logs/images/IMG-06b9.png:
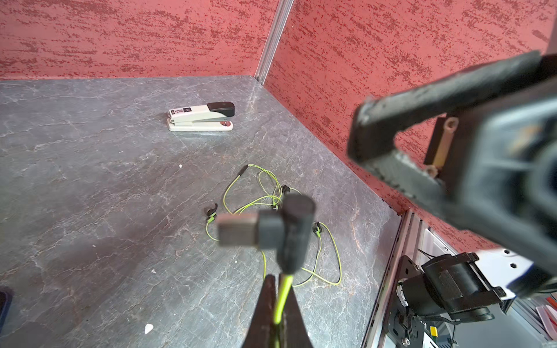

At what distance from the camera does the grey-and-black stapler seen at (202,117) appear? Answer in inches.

17.5 inches.

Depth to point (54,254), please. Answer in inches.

9.2 inches.

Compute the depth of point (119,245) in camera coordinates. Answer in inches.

10.4 inches.

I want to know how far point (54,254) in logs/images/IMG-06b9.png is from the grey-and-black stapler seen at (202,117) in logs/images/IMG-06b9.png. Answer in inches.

12.3 inches.

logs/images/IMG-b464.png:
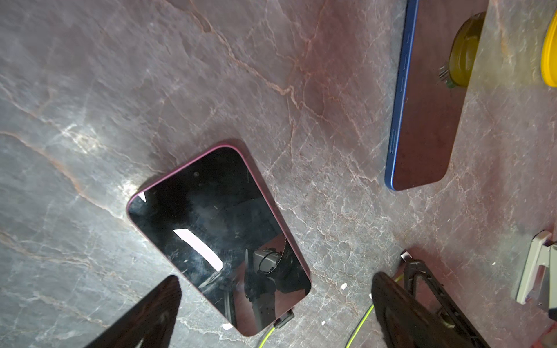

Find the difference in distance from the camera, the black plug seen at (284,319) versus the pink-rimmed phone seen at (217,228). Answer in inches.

1.9 inches.

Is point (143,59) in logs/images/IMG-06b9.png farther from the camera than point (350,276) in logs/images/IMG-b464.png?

Yep.

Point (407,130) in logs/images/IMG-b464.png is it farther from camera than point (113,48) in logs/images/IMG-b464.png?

Yep.

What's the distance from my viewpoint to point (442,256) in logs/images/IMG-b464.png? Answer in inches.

9.7 inches.

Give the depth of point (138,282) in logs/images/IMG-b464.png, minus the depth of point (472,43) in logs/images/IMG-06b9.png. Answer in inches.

-12.4 inches.

